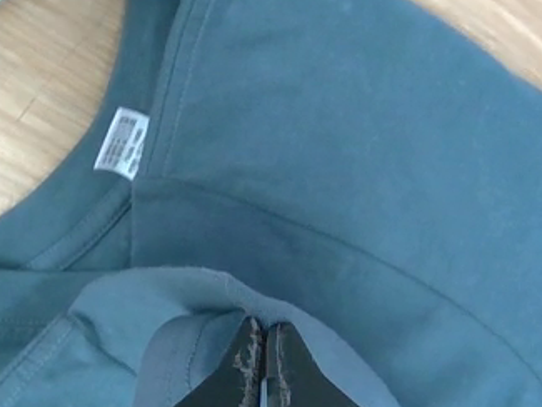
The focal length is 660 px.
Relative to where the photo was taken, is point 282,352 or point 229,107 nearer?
point 282,352

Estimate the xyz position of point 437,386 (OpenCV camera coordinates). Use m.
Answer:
(0.075, 0.082, 0.286)

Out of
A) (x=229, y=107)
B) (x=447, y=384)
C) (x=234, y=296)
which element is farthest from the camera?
(x=447, y=384)

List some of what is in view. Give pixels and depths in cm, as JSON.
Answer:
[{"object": "white label", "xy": [122, 140], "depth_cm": 26.0}]

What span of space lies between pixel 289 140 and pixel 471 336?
0.119 m

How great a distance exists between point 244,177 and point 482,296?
119 millimetres

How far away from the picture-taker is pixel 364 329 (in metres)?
0.279

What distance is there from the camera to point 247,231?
269 millimetres

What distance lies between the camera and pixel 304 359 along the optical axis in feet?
0.386

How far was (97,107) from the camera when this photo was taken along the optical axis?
268 millimetres

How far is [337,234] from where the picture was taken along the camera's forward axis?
0.276 metres

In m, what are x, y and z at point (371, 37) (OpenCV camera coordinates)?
(0.041, -0.067, 0.271)

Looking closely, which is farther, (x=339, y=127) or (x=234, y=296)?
(x=339, y=127)

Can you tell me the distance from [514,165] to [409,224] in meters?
0.054

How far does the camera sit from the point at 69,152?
0.879 ft

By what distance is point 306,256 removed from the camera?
274 millimetres

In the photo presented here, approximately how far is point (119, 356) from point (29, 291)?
0.146 ft

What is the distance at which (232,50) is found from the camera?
0.259m
